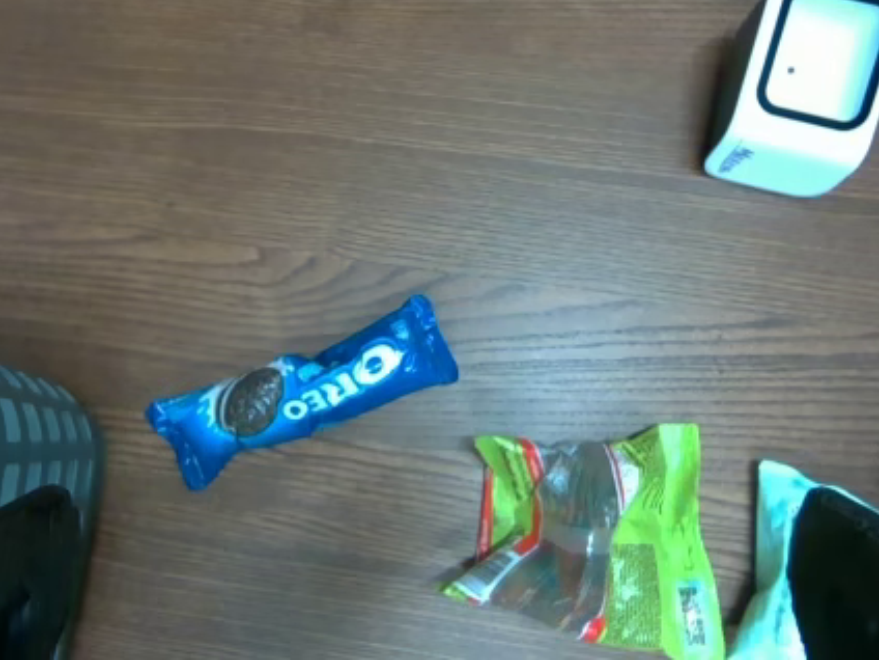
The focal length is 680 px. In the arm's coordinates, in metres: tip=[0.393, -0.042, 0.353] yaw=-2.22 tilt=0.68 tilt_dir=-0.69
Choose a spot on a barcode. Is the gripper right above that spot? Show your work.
Barcode: at (479, 580)
Where the gripper would land: (402, 458)
Gap right in the image ≈ 0.046 m
Gap up in the image ≈ -0.068 m
Image right, in the arm's axes = (cos(yaw), sin(yaw)) = (cos(-2.22), sin(-2.22)) = (-0.605, -0.797)
Image up, in the arm's axes = (-sin(yaw), cos(yaw)) = (0.797, -0.605)
Move = gap right × image right + gap up × image up = 0.046 × (-0.605, -0.797) + (-0.068) × (0.797, -0.605) = (-0.082, 0.004) m
Target = tip + move = (0.393, -0.042) + (-0.082, 0.004) = (0.311, -0.038) m
Distance to move = √((-0.082)² + 0.004²) = 0.082 m
Lined up (within 0.02 m)? 0.082 ≥ 0.02, so no
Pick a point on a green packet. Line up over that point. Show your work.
Green packet: at (591, 563)
Where the gripper would land: (402, 458)
Gap right in the image ≈ 0.108 m
Gap up in the image ≈ -0.055 m
Image right, in the arm's axes = (cos(yaw), sin(yaw)) = (cos(-2.22), sin(-2.22)) = (-0.605, -0.797)
Image up, in the arm's axes = (-sin(yaw), cos(yaw)) = (0.797, -0.605)
Move = gap right × image right + gap up × image up = 0.108 × (-0.605, -0.797) + (-0.055) × (0.797, -0.605) = (-0.109, -0.053) m
Target = tip + move = (0.393, -0.042) + (-0.109, -0.053) = (0.284, -0.095) m
Distance to move = √((-0.109)² + (-0.053)²) = 0.121 m
Already lined up (within 0.02 m)? 0.121 ≥ 0.02, so no
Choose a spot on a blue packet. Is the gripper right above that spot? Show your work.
Blue packet: at (264, 409)
Where the gripper would land: (402, 458)
Gap right in the image ≈ -0.087 m
Gap up in the image ≈ 0.029 m
Image right, in the arm's axes = (cos(yaw), sin(yaw)) = (cos(-2.22), sin(-2.22)) = (-0.605, -0.797)
Image up, in the arm's axes = (-sin(yaw), cos(yaw)) = (0.797, -0.605)
Move = gap right × image right + gap up × image up = -0.087 × (-0.605, -0.797) + 0.029 × (0.797, -0.605) = (0.076, 0.052) m
Target = tip + move = (0.393, -0.042) + (0.076, 0.052) = (0.469, 0.010) m
Distance to move = √(0.076² + 0.052²) = 0.092 m
Lined up (within 0.02 m)? 0.092 ≥ 0.02, so no
